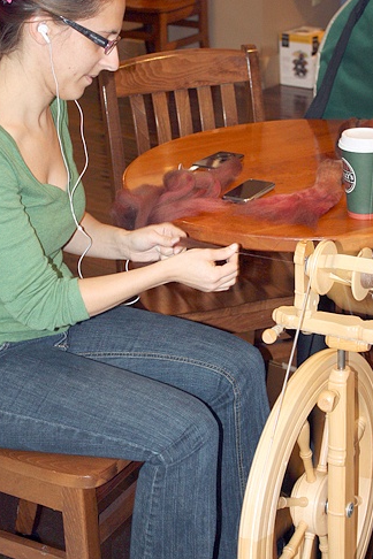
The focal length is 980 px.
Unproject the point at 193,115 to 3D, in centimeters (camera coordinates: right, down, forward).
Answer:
(4, -84, 501)

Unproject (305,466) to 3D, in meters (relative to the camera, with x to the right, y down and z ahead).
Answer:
(0.17, 0.26, 1.37)

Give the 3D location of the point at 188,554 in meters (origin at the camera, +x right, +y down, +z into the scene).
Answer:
(0.00, 0.41, 1.45)

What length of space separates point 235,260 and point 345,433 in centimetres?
28

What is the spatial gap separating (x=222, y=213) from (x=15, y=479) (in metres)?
0.55

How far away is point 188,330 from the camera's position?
1.65 m

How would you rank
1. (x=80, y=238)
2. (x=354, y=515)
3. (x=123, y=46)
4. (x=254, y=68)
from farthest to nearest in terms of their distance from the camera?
(x=123, y=46) → (x=254, y=68) → (x=80, y=238) → (x=354, y=515)

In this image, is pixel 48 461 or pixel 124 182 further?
pixel 124 182

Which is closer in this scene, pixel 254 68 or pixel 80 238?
pixel 80 238

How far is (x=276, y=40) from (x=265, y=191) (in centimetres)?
369

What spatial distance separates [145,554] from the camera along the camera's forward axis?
4.74ft

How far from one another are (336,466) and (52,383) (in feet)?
1.43

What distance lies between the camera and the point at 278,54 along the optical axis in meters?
5.23

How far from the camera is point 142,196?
1.73 metres

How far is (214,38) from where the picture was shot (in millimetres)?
5383

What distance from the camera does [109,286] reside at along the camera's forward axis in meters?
1.42

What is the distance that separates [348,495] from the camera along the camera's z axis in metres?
1.34

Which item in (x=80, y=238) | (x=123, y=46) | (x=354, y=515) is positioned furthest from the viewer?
(x=123, y=46)

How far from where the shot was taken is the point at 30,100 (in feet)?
4.95

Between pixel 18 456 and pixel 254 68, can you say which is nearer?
pixel 18 456

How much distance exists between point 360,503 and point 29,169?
732 millimetres

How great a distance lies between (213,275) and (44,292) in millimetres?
245

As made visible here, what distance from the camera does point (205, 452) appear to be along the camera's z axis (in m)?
1.44
